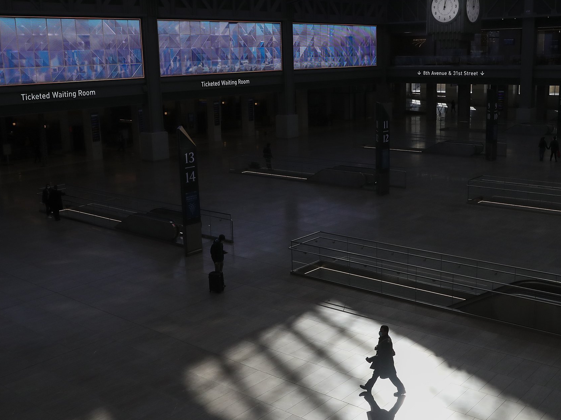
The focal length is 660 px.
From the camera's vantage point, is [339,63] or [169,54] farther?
[339,63]

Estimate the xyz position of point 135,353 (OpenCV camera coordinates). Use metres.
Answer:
(-2.82, 2.80, 12.72)

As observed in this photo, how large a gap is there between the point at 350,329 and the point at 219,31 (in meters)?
30.5

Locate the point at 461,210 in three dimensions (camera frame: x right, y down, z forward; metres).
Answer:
(6.47, 0.00, 23.99)

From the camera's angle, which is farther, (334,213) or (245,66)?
(245,66)

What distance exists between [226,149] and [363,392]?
31273mm

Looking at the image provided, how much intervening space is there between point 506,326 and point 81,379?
843cm

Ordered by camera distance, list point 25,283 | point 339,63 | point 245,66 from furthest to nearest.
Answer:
point 339,63 > point 245,66 > point 25,283

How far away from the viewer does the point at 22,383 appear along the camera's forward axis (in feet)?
37.8

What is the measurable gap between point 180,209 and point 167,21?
698 inches

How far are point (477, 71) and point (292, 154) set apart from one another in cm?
2009

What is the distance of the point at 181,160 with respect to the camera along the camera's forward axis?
18266 mm

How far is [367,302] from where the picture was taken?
50.1 ft

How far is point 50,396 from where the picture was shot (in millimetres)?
11051

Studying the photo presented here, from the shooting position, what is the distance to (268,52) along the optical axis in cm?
4383

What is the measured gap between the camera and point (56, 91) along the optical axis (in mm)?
32213

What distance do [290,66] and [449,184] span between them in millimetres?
19659

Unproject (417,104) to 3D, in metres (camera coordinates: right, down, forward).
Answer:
(12.80, -9.95, 62.71)

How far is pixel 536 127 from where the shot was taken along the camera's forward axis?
45552mm

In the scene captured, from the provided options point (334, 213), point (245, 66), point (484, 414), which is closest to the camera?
point (484, 414)

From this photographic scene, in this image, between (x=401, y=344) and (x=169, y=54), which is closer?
(x=401, y=344)

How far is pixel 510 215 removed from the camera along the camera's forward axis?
23144 millimetres

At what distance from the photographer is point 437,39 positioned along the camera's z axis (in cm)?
2037
